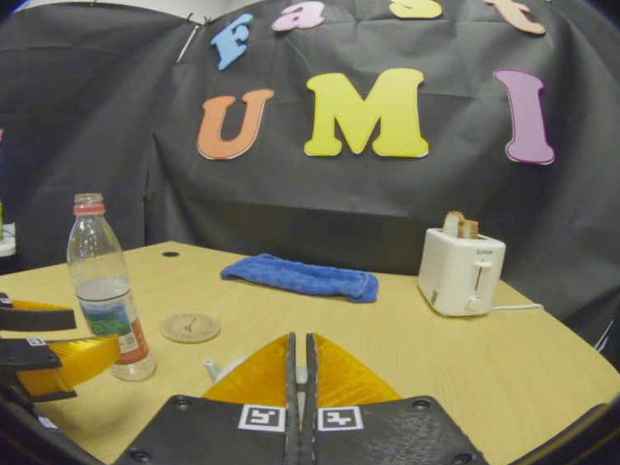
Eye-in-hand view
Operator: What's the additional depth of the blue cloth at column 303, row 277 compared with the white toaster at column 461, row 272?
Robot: roughly 18.7 centimetres
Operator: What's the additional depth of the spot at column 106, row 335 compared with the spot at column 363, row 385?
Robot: roughly 8.1 centimetres
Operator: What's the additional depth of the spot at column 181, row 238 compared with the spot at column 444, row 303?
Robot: roughly 56.4 centimetres
